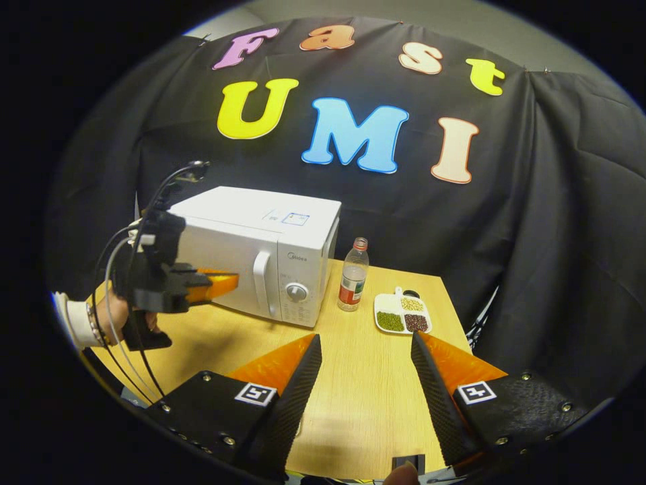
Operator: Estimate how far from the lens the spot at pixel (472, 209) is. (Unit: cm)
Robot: 67.2
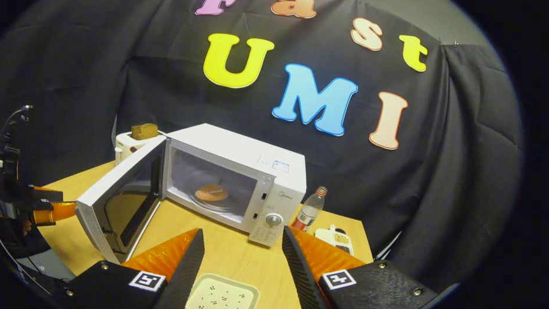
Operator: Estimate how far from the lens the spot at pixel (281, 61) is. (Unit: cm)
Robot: 77.7
